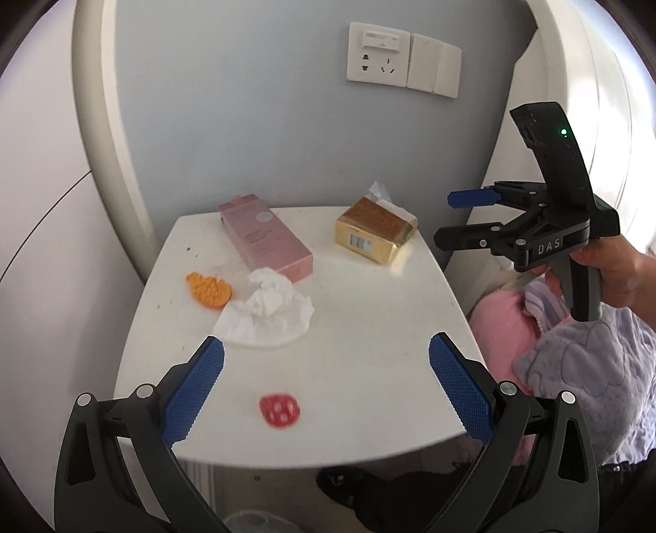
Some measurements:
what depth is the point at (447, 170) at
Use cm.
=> 35.7cm
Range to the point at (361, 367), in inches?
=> 8.2in
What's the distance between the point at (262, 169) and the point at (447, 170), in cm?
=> 28.8cm
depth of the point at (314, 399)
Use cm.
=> 18.4cm
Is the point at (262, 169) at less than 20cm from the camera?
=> no
